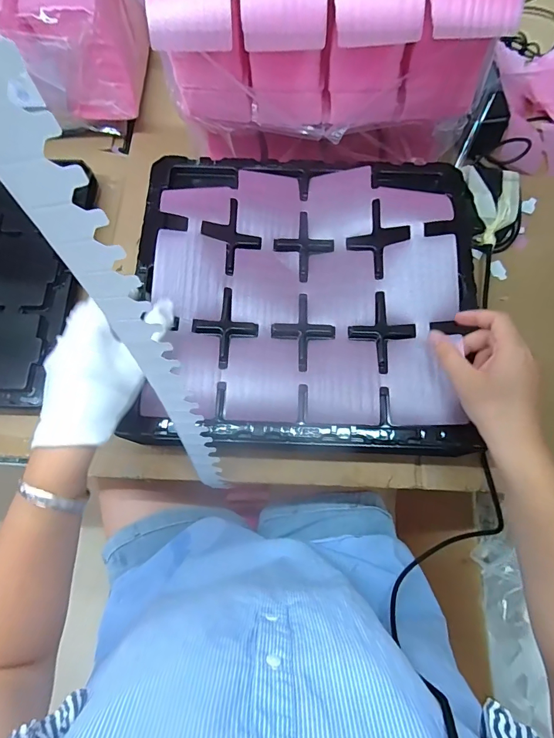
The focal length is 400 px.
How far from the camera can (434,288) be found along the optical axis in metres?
0.41

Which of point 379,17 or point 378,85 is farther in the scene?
point 378,85

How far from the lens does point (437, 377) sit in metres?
0.40

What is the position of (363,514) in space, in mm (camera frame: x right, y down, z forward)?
(116, 194, 532)

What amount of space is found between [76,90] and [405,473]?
63.2cm

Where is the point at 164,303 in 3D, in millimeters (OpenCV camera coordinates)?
(-105, -61, 372)

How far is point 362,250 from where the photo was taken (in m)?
0.44

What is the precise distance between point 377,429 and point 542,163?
464 millimetres

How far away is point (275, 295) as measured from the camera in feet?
1.43

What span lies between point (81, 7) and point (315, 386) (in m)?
0.48

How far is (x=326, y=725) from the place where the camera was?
8.84 inches

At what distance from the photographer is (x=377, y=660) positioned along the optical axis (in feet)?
0.89

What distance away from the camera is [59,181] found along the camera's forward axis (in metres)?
0.15

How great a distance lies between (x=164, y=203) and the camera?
0.41 metres

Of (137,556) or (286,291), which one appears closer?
(286,291)

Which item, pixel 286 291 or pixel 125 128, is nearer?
pixel 286 291

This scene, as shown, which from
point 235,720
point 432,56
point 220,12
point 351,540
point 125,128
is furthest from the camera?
point 125,128

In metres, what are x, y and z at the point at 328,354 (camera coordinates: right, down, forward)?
(0.054, -0.015, 0.416)

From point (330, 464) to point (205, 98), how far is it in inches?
17.09

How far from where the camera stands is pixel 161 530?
56.1cm

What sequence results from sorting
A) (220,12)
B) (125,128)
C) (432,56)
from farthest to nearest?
(125,128), (432,56), (220,12)

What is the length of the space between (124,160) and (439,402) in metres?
0.55

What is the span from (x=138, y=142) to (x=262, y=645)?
641mm
